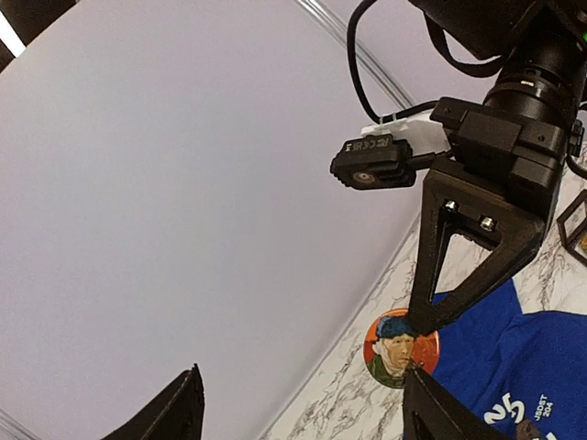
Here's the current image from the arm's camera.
Prompt: Pixel [428, 78] vs pixel [508, 319]: how much deeper into the scene is the first? Answer in cm. Tell me briefly.
Response: 28.1cm.

Prompt: Pixel [508, 319] from pixel [428, 78], distance? Answer in cm. Tell me briefly.
Response: ~56.3cm

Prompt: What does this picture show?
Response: A tilted view of a black robotic arm with a gripper and a small attached camera, reaching over a marble-look surface that holds a round portrait piece and a blue cloth, with a pale wall behind.

Prompt: Estimate, in the real 3D scene, the distance from pixel [547, 66] to the brooch at [401, 350]. Answer in cm. Answer in a sentence.
Response: The distance is about 17.2cm.

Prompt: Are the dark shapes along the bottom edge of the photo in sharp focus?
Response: No, they look blurry.

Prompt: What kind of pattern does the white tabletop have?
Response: It has a marble-like pattern of brownish veins.

Prompt: Of pixel [168, 60] and the brooch at [401, 350], which has the smaller depth? Tell me briefly.
Response: The brooch at [401, 350], I think.

